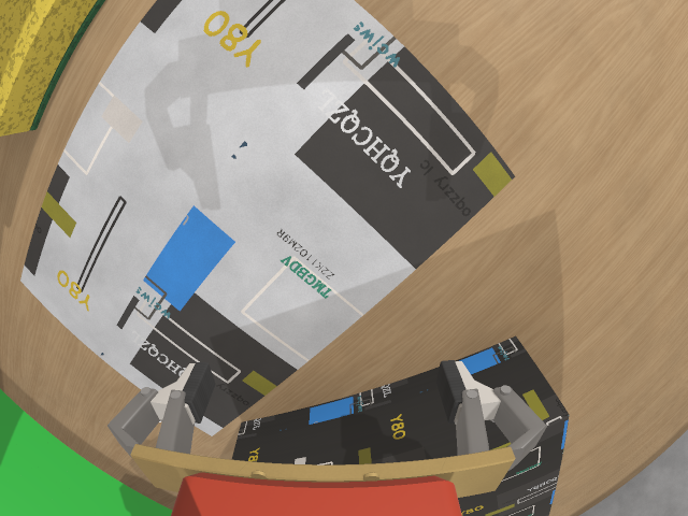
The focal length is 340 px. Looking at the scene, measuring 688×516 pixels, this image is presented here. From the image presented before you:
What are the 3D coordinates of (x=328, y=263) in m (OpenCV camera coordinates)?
(-0.009, 0.003, 0.187)

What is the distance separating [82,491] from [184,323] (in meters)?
0.45

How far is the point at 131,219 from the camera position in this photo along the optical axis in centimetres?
17.3

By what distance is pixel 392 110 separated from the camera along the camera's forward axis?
15.5cm

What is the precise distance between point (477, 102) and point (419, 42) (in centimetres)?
4.3

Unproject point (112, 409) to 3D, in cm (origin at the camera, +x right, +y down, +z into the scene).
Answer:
(-21.2, 13.8, 24.0)

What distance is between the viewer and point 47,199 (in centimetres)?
16.5

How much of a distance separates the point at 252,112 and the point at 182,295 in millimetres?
116

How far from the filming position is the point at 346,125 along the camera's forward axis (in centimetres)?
15.8

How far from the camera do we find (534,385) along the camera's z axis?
0.17 m

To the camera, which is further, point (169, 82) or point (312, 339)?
point (312, 339)

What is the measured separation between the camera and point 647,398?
0.27 m

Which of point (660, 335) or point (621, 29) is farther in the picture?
point (660, 335)

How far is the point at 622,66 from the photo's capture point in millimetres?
138

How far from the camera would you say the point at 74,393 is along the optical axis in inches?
9.28

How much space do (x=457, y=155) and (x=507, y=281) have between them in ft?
0.28

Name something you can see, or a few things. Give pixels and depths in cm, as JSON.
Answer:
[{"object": "sponge", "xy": [37, 55], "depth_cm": 10.4}, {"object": "box", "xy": [423, 431], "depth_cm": 17.6}]

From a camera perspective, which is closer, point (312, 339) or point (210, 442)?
point (312, 339)
